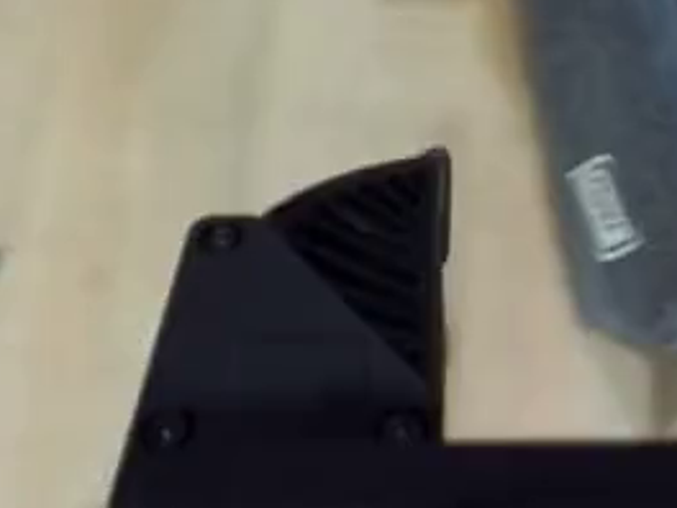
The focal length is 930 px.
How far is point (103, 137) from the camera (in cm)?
40.5
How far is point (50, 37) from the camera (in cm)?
42.1
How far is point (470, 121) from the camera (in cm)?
41.4
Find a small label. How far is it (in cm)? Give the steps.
Position in the image: (611, 227)
Edge pixels: (587, 162), (621, 254)
Apparent size = sqrt((621 - 587)^2 + (254 - 162)^2) = 98 px
Actual size: about 3.7 cm
Depth = focal length * actual size / apparent size = 930 * 3.7 / 98 = 35.1 cm
